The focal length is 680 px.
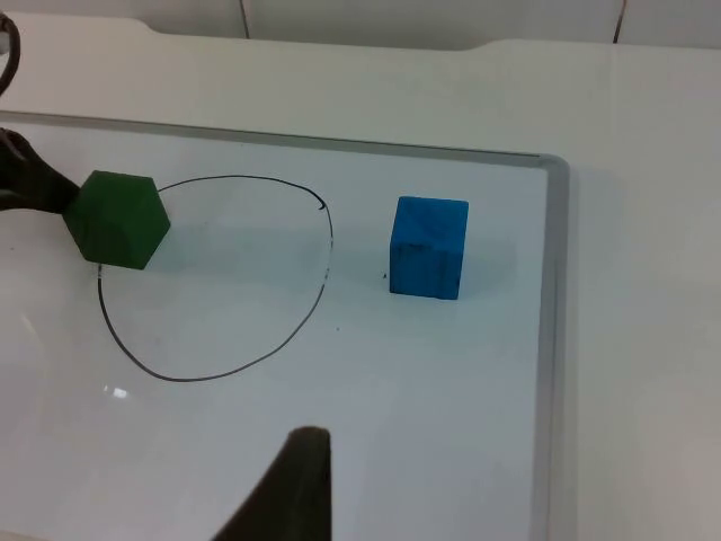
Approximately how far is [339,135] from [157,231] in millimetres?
191

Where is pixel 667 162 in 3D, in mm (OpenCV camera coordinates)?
(251, -104, 565)

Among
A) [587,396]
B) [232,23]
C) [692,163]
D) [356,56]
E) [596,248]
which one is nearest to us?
[587,396]

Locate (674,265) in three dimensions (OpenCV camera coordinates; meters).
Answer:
(0.223, -0.018, 0.492)

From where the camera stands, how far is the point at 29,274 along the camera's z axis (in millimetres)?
520

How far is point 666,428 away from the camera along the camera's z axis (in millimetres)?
408

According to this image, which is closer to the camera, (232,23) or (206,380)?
(206,380)

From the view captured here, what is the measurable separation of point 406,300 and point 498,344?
0.233 feet

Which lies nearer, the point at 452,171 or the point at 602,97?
the point at 452,171

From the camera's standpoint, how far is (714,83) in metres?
0.635

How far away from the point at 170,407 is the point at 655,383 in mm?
302

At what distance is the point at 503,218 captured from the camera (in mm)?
529

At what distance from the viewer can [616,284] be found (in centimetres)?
48.3

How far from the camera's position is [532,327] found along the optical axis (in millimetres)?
458

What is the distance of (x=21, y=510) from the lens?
396 mm

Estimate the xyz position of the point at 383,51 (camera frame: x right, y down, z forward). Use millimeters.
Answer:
(25, -245, 708)

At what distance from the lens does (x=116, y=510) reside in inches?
15.45

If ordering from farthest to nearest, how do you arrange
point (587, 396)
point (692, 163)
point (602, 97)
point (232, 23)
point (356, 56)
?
point (232, 23) > point (356, 56) > point (602, 97) > point (692, 163) > point (587, 396)

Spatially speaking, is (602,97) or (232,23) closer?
(602,97)

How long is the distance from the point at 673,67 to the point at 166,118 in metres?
0.482

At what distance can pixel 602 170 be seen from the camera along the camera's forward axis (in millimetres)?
564

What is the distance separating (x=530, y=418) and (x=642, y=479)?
6.8cm

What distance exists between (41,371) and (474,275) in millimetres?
302
